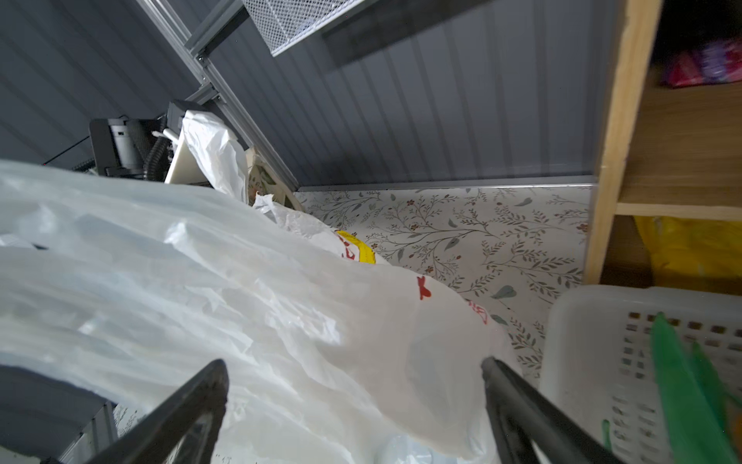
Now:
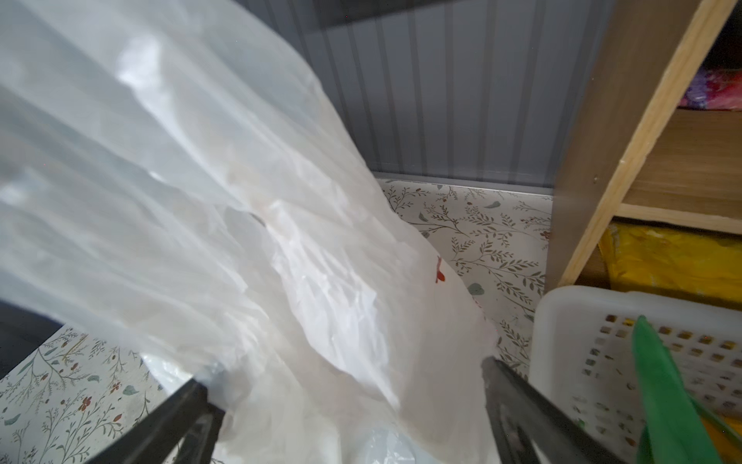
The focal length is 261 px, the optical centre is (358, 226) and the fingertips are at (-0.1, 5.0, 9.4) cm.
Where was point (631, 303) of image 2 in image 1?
[653, 299]
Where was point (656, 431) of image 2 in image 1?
[674, 430]
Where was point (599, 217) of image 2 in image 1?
[600, 217]
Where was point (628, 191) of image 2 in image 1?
[620, 191]
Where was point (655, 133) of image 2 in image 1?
[625, 140]
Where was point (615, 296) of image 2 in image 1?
[635, 293]
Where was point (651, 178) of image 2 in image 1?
[654, 172]
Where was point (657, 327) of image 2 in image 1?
[686, 323]
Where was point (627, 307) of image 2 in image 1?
[650, 304]
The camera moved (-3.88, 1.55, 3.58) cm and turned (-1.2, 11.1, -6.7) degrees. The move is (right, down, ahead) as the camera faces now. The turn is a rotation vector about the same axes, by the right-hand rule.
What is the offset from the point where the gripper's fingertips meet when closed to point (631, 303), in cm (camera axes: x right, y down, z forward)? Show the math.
Match in image 1: (653, 299)
Lens distortion: small
Corrected for the turn = (653, 299) rotated by (1.2, -11.1, 6.7) degrees = (549, 307)
Shift in x = 549 - 631 = -82 px
Pixels from centre = 549 - 358 = 191 px
Depth = (focal length · move right - pixels from centre · move ahead) / shift = (261 · (-3.88) - 191 · 3.58) / (-82) = (-1012.68 - 683.78) / (-82) = -1696.46 / (-82) = 20.7 cm
Right of the camera ≈ 21.8 cm
Down from the camera ≈ 5.7 cm
Offset = (right, down, depth) - fingertips = (21.8, 5.7, 20.7) - (-0.1, 5.0, 9.4) = (21.9, 0.7, 11.3) cm
Would the fingertips close on that exact spot? no
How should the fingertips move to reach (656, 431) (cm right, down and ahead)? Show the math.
Match in image 1: (674, 430)
Lens distortion: small
Corrected for the turn = (674, 430) rotated by (1.2, -11.1, 6.7) degrees = (549, 414)
Shift in x = 549 - 656 = -107 px
Pixels from centre = 549 - 358 = 191 px
Depth = (focal length · move right - pixels from centre · move ahead) / shift = (261 · (-3.88) - 191 · 3.58) / (-107) = (-1012.68 - 683.78) / (-107) = -1696.46 / (-107) = 15.9 cm
Right of the camera ≈ 18.2 cm
Down from the camera ≈ 11.8 cm
Offset = (right, down, depth) - fingertips = (18.2, 11.8, 15.9) - (-0.1, 5.0, 9.4) = (18.3, 6.8, 6.5) cm
Would the fingertips close on that exact spot? no
